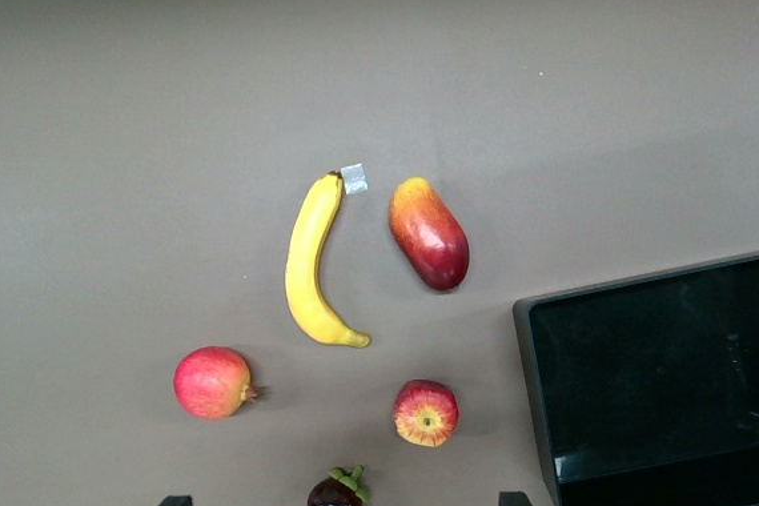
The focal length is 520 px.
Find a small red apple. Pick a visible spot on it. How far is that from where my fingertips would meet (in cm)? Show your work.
Where the fingertips would meet: pixel (349, 505), depth ≈ 16.4 cm
Small red apple: pixel (426, 408), depth ≈ 52.4 cm
Ahead = object depth − fingertip depth = 52.4 − 16.4 = 36.0 cm
Right of the fingertips ≈ 5.5 cm
Down from the fingertips ≈ 3.7 cm
Straight-line distance = √(ahead² + right² + down²) = √(36.0² + 5.5² + 3.7²) = 36.6 cm
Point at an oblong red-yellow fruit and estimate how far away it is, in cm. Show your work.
Pixel: (426, 231)
Edge pixels: (396, 187), (460, 281)
Span in pixels = √((460 − 396)² + (281 − 187)²) = 114 px
Actual span ≈ 11.6 cm
Depth = focal length × actual span / span in pixels = 520 × 11.6 / 114 = 52.9 cm
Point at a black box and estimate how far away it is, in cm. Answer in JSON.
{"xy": [666, 374], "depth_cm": 57.8}
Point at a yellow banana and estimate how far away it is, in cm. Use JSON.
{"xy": [314, 317], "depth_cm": 54.8}
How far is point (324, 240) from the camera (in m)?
0.571
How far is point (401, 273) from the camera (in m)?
0.573
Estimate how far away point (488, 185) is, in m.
0.561
